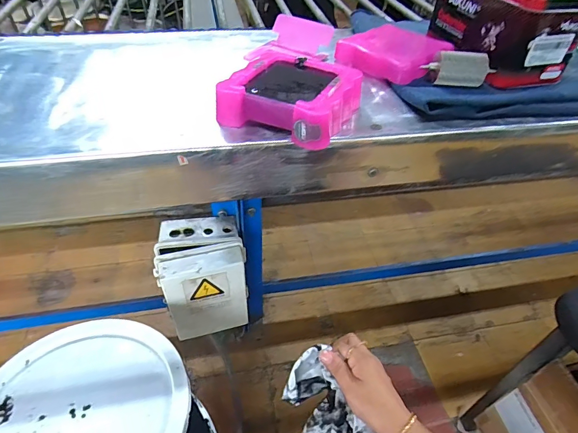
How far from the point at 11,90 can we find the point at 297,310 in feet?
2.821

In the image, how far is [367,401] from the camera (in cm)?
42.5

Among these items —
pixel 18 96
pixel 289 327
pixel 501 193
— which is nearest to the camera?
pixel 18 96

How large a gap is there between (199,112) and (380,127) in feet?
0.574

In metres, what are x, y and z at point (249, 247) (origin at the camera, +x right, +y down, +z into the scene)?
(-0.085, 0.067, 0.830)

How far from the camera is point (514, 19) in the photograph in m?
0.384

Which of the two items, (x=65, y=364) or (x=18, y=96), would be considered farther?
(x=65, y=364)

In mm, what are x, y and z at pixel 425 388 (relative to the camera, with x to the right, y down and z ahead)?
(332, 420, 929)

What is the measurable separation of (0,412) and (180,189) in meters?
0.468

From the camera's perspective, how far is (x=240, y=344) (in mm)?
998

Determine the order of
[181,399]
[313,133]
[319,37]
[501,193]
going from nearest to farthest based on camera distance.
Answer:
[313,133]
[319,37]
[181,399]
[501,193]

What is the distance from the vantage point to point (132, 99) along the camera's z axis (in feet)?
1.267

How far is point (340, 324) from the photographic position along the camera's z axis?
103.1 centimetres

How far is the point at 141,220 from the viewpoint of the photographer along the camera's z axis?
1.312 m

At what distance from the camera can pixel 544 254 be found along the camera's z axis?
1142 millimetres

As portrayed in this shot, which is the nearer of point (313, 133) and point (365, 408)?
point (313, 133)

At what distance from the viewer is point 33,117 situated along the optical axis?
1.151 feet

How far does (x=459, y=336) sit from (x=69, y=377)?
3.019ft

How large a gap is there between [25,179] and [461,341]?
104.3 centimetres

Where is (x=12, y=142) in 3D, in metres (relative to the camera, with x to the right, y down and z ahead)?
(-0.232, -0.062, 0.319)

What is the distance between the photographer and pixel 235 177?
1.139 ft

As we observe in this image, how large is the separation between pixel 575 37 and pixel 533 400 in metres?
0.539
